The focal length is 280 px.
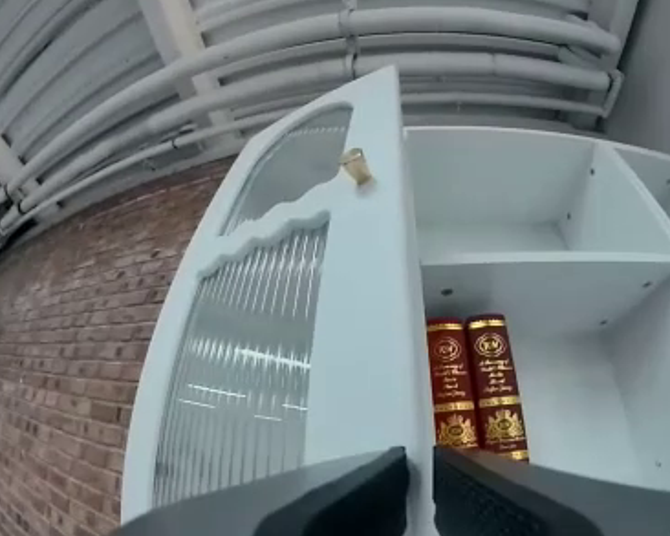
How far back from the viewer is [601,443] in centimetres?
26.0

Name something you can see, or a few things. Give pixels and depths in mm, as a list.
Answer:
- small knob (356, 169): 201 mm

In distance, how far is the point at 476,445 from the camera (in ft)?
0.71

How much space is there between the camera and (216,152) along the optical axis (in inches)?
52.19

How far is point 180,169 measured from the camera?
1407mm

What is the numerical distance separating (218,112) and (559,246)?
1362 millimetres

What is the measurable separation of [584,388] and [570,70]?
3.693 feet

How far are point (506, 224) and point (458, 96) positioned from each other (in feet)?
2.17

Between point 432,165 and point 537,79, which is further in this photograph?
point 537,79

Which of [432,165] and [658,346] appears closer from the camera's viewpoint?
[658,346]

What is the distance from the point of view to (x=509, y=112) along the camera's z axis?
973 mm

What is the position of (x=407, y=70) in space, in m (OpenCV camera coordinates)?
(0.213, -0.712, 0.878)

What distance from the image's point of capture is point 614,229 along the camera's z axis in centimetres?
34.4

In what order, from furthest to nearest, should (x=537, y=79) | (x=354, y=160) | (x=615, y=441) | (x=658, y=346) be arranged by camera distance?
(x=537, y=79), (x=615, y=441), (x=658, y=346), (x=354, y=160)

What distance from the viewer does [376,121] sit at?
24.9 centimetres

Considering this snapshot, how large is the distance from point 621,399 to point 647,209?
349 millimetres

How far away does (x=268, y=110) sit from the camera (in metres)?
1.15

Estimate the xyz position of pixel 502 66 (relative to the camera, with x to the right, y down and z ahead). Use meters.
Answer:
(0.530, -0.745, 0.767)
